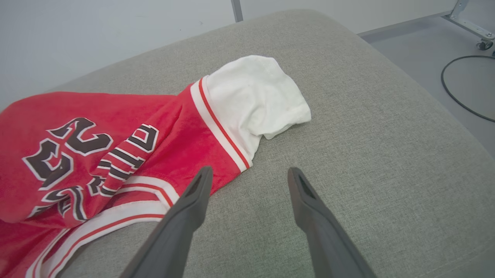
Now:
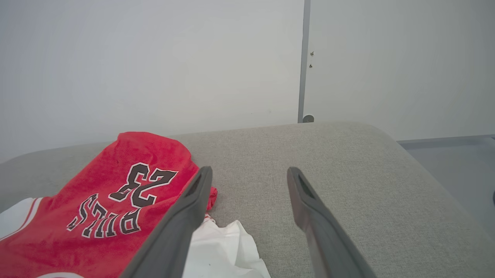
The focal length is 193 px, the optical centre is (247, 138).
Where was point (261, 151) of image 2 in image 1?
[184, 60]
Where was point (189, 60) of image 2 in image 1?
out of view
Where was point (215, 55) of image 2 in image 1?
out of view
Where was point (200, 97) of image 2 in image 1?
[110, 20]
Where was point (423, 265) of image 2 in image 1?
[355, 125]
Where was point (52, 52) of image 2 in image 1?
out of view
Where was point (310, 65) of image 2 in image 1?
out of view
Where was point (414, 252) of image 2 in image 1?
[346, 115]
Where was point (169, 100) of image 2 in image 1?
[73, 34]
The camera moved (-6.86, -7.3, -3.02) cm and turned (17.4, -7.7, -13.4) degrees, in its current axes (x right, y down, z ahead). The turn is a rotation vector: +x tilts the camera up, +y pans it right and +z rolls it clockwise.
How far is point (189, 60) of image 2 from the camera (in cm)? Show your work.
In image 1: out of view, so can't triangulate
Depth ≈ 57.1 cm
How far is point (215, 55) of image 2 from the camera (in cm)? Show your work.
In image 1: out of view, so can't triangulate
Depth ≈ 56.8 cm
